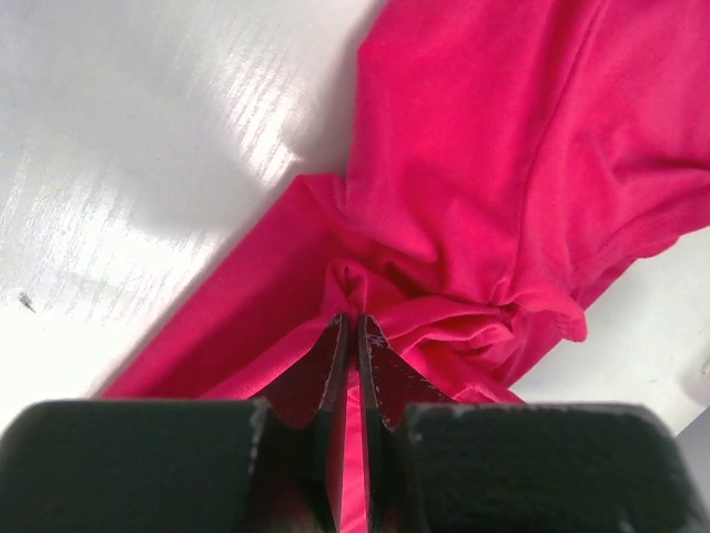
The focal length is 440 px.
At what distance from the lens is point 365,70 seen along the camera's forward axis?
135 millimetres

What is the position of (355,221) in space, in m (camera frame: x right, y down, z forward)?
(-0.001, -0.019, 0.157)

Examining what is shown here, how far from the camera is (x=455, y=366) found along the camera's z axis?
8.54 inches

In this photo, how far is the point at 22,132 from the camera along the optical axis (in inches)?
4.29

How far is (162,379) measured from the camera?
165 millimetres

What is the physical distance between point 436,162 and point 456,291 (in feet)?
0.18

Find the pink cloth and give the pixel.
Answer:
[353,322]

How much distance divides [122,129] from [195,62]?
0.089ft

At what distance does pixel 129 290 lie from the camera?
5.69 inches

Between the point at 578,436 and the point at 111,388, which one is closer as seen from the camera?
the point at 578,436

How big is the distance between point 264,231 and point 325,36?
65mm

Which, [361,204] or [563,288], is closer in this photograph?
[361,204]

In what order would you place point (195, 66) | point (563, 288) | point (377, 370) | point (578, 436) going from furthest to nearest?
1. point (563, 288)
2. point (195, 66)
3. point (377, 370)
4. point (578, 436)

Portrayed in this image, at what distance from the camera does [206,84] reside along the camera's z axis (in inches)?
4.76

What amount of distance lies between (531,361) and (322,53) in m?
0.23

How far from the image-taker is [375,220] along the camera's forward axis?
158mm

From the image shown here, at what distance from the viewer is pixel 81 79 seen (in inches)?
4.25

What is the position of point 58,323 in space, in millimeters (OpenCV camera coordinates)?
(-98, 16, 140)
